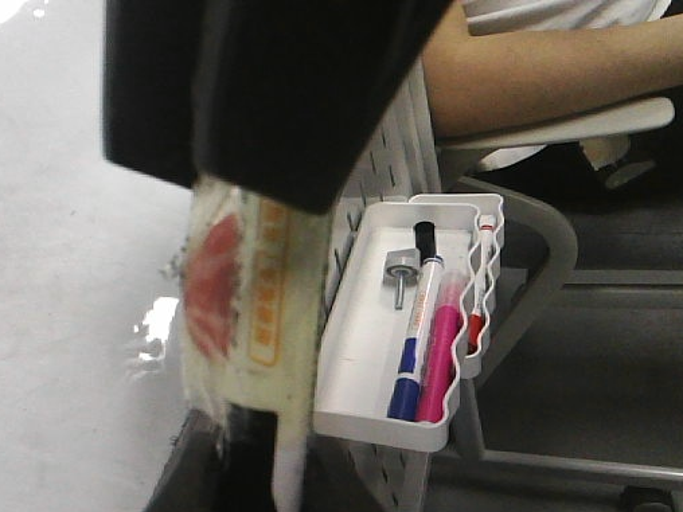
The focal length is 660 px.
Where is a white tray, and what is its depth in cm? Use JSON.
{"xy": [351, 403], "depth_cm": 41.1}
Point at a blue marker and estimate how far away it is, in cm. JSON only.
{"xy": [414, 336], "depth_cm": 42.6}
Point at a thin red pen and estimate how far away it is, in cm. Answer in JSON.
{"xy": [481, 289], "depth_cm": 46.7}
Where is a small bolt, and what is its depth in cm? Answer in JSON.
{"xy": [401, 269], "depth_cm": 46.7}
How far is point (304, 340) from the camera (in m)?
0.094
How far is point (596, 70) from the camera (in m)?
0.581
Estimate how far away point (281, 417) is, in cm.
9.5
